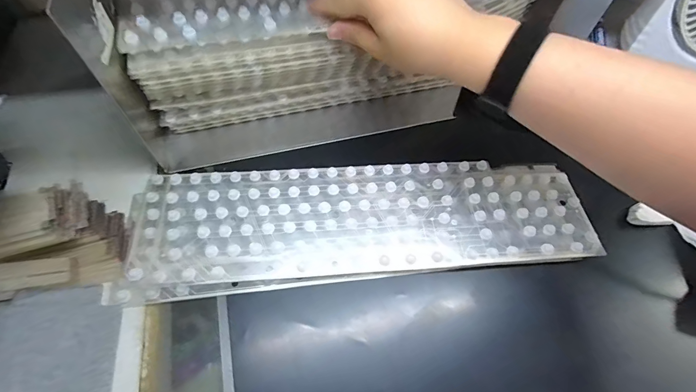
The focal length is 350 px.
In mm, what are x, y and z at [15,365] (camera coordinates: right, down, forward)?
(-244, 124, 256)

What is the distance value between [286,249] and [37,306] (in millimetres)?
202

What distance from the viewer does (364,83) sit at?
40.7 cm

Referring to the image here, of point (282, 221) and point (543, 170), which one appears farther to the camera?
point (543, 170)

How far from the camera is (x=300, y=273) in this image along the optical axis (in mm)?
298

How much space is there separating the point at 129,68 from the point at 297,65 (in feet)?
0.489

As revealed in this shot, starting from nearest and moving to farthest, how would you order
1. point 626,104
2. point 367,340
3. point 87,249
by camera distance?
point 626,104, point 367,340, point 87,249

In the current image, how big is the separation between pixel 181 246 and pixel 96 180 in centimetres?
13.6

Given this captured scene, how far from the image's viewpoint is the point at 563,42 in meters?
0.243

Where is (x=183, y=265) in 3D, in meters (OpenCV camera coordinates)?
(-0.139, 0.058, 0.295)

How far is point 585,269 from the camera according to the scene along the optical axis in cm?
31.7

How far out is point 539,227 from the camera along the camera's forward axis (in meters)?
0.333

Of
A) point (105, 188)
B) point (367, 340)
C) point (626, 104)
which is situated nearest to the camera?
point (626, 104)

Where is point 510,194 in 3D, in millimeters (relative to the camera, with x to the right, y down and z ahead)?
(163, -1, 350)

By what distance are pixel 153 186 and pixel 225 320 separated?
0.156 meters

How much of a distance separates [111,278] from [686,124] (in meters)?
0.432

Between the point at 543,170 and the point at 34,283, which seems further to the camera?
the point at 543,170

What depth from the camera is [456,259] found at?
30.9 cm

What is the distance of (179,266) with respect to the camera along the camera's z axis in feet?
0.966

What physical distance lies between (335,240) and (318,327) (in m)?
0.076

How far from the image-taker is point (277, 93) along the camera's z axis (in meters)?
0.378

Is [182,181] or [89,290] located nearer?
[89,290]

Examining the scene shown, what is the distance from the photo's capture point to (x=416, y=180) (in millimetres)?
353
